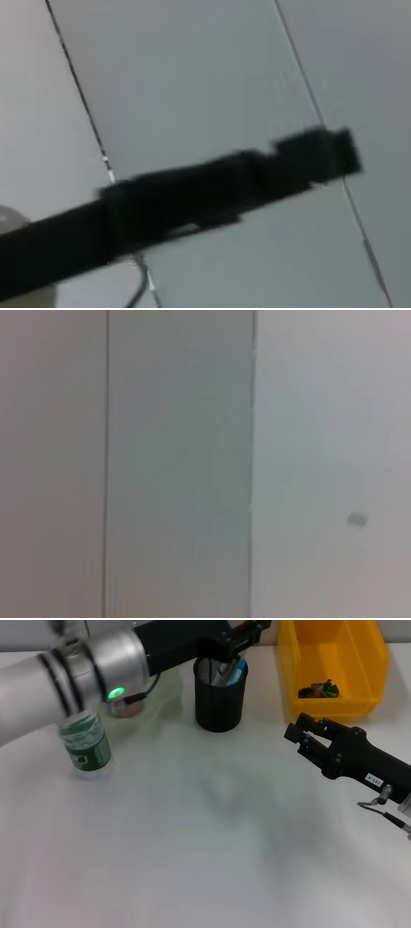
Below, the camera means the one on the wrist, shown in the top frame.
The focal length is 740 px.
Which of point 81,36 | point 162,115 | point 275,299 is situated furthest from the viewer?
point 81,36

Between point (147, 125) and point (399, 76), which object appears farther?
point (147, 125)

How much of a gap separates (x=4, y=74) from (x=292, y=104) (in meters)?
0.43

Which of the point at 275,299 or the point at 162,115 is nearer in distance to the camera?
the point at 275,299

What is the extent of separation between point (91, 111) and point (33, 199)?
13.8 cm

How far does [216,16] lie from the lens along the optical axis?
2.371ft

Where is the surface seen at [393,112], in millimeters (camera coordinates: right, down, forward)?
(146, -33, 571)

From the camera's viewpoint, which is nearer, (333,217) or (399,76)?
(399,76)

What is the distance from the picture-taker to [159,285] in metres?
0.94

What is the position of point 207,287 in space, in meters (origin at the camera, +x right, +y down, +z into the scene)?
(0.001, 0.153, 0.847)

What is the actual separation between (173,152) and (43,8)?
293 mm

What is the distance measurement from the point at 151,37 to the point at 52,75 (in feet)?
0.66

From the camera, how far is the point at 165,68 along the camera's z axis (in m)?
0.81

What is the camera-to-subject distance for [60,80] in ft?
3.20

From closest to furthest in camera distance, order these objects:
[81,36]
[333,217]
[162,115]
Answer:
[333,217] < [162,115] < [81,36]

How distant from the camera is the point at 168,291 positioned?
922 mm

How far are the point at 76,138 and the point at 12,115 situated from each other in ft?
0.26

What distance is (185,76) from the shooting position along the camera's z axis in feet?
2.57

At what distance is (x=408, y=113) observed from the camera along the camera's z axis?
0.56 metres

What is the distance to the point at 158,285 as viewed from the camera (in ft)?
3.08

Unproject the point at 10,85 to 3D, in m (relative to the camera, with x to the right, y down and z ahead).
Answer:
(-0.235, -0.082, 0.940)

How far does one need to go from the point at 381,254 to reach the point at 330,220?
2.36 inches

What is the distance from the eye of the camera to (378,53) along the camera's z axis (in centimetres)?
57.2
